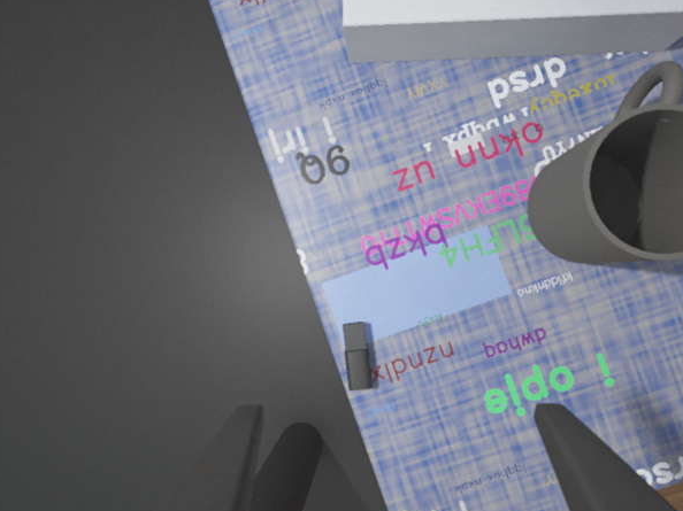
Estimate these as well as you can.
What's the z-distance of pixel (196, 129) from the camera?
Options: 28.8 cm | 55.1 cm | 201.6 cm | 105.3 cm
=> 105.3 cm
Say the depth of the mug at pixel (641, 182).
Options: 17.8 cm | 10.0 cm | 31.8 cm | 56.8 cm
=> 31.8 cm
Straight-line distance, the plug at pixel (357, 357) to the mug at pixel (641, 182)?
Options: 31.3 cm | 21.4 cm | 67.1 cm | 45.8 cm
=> 21.4 cm
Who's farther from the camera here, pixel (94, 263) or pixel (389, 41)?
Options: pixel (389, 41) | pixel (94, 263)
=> pixel (94, 263)
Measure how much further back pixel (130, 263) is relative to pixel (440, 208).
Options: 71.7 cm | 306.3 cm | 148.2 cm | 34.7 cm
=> 71.7 cm
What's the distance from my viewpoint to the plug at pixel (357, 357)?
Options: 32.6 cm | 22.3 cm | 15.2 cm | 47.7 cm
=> 32.6 cm
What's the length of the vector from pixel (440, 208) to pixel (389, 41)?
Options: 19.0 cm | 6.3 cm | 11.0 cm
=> 11.0 cm
